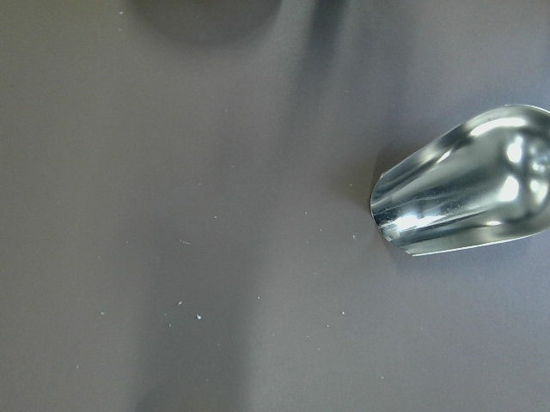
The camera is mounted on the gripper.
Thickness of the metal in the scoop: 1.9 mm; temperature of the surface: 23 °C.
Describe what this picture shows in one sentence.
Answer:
A shiny metal scoop lies on a plain grey surface dotted with a few small pale specks, with soft shadows across it.
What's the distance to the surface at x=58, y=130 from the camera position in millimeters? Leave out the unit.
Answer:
330
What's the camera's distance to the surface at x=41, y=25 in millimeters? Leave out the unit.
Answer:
332
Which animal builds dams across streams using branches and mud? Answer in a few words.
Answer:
The beaver
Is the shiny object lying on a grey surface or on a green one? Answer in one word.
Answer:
Grey
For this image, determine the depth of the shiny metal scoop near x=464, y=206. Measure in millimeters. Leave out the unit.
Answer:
307
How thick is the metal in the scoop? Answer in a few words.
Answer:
1.9 mm
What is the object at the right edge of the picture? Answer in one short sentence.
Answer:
It is a shiny metal scoop.
